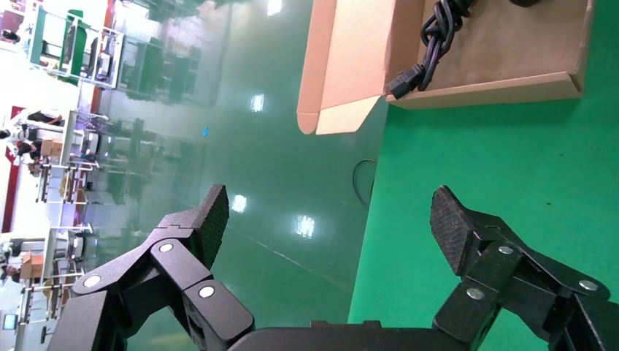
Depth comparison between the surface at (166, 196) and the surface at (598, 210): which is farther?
The surface at (166, 196)
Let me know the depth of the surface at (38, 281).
5.34 m
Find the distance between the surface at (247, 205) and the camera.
2.15 m
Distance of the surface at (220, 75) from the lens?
2.55 m
